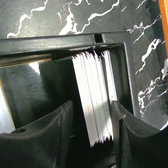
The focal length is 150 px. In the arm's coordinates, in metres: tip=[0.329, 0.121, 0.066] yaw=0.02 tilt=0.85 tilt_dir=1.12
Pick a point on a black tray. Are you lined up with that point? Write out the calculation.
Black tray: pixel (56, 42)
Spot straight below the gripper: (91, 103)
Offset right in the image: about -0.039 m
Offset up in the image: about 0.053 m
Image right, in the arm's axes = (cos(yaw), sin(yaw)) = (cos(0.02), sin(0.02)) = (1.000, 0.020)
Image up, in the arm's axes = (-sin(yaw), cos(yaw)) = (-0.020, 1.000)
Move = offset right * image right + offset up * image up = -0.039 * (1.000, 0.020) + 0.053 * (-0.020, 1.000) = (-0.040, 0.052) m
Goal = tip + move = (0.329, 0.121) + (-0.040, 0.052) = (0.289, 0.173) m
Length of the move = sqrt((-0.040)^2 + 0.052^2) = 0.066 m
Lined up (within 0.02 m)? 0.066 >= 0.02, so no
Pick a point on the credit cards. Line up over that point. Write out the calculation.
Credit cards: pixel (91, 80)
Spot straight below the gripper: (91, 103)
Offset right in the image: about -0.007 m
Offset up in the image: about 0.024 m
Image right, in the arm's axes = (cos(yaw), sin(yaw)) = (cos(0.02), sin(0.02)) = (1.000, 0.020)
Image up, in the arm's axes = (-sin(yaw), cos(yaw)) = (-0.020, 1.000)
Move = offset right * image right + offset up * image up = -0.007 * (1.000, 0.020) + 0.024 * (-0.020, 1.000) = (-0.007, 0.024) m
Goal = tip + move = (0.329, 0.121) + (-0.007, 0.024) = (0.322, 0.145) m
Length of the move = sqrt((-0.007)^2 + 0.024^2) = 0.025 m
Lined up already (within 0.02 m)? 0.025 >= 0.02, so no
